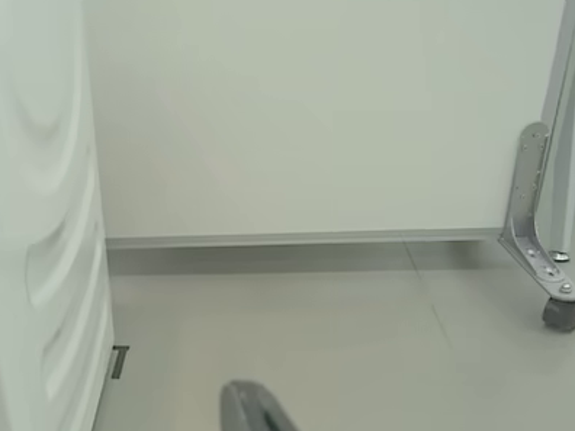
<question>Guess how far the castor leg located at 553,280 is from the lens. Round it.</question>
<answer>111 centimeters</answer>
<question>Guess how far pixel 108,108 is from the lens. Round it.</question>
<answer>107 centimeters</answer>
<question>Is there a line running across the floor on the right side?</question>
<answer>Yes, a thin one</answer>
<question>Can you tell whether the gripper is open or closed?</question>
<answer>It's hard to tell, because only a blurry grey tip shows at the bottom edge of the photo.</answer>
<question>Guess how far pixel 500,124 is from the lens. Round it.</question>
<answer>115 centimeters</answer>
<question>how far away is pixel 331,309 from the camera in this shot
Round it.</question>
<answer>114 centimeters</answer>
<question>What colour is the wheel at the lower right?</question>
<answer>Dark grey</answer>
